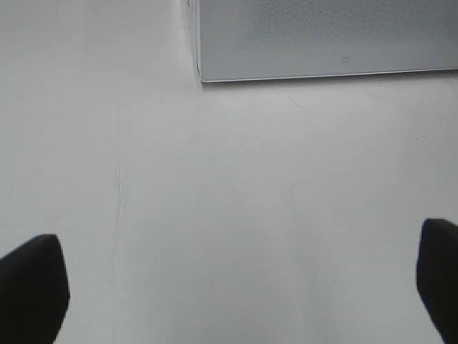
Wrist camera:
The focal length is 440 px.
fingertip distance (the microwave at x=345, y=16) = 42.5 cm
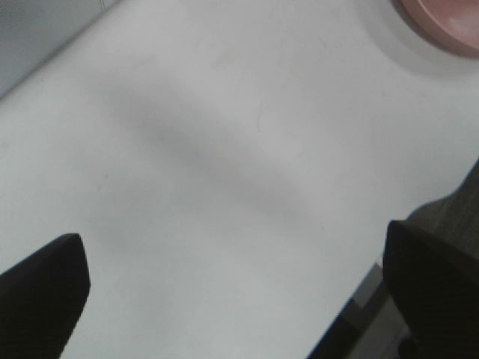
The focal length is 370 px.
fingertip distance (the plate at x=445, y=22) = 37.8 cm
